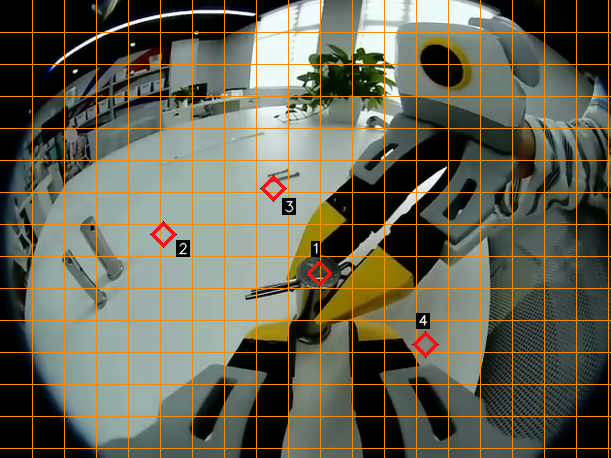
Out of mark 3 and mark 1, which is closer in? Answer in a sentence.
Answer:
Comparing mark 3 and mark 1, the smaller distance from the camera belongs to mark 1.
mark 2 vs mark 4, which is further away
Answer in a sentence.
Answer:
In this photo, of mark 2 and mark 4, the more distant one is mark 2.
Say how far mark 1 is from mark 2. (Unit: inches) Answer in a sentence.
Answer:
The direct distance between mark 1 and mark 2 works out to 7.6 inches.
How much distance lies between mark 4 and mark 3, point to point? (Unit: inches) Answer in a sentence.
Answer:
The Euclidean distance from mark 4 to mark 3 measures 9.9 inches.
